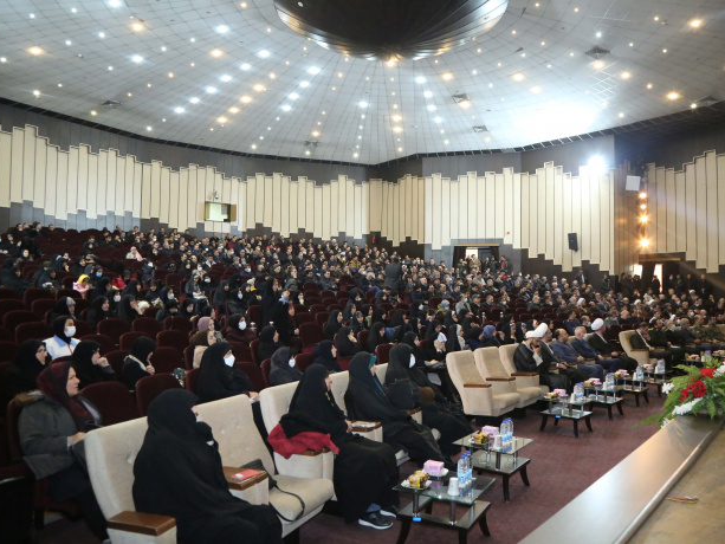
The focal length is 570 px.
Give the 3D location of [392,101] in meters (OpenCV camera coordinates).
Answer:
(0.92, -5.28, 17.62)

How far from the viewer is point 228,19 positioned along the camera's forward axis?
40.9 ft

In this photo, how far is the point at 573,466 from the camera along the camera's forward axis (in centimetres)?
518

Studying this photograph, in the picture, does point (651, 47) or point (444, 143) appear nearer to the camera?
point (651, 47)

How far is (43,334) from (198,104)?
13233 millimetres

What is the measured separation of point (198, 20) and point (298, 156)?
37.8 ft

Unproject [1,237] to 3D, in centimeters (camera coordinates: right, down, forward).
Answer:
(-944, -91, 1518)

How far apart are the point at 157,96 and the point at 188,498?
16.0 metres

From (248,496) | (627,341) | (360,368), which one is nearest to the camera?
(248,496)

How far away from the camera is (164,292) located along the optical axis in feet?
30.2

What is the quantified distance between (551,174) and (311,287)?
12.4m

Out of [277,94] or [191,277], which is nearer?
[191,277]

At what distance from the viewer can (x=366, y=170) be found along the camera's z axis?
25566 mm

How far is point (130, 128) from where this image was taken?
1960cm

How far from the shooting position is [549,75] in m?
15.0

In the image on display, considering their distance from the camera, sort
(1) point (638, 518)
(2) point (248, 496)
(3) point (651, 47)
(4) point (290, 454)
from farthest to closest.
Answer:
(3) point (651, 47)
(4) point (290, 454)
(2) point (248, 496)
(1) point (638, 518)

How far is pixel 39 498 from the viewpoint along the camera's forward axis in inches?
133

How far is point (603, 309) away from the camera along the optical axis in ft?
48.6

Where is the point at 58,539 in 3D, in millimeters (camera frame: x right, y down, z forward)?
(-1854, 1635, 3528)

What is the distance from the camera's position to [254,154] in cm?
2336

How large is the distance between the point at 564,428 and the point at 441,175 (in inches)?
700

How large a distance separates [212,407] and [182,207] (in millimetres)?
19148

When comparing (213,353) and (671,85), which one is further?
(671,85)
